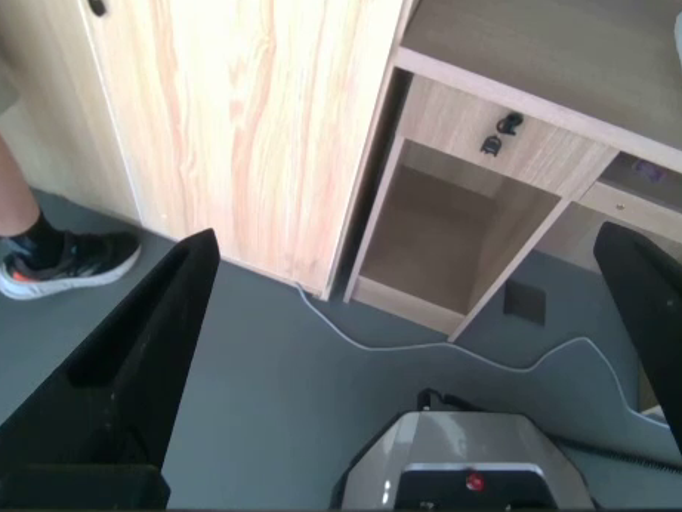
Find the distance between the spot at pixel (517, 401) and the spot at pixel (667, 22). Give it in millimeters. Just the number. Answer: 817
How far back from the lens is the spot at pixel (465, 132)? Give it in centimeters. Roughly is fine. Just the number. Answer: 69
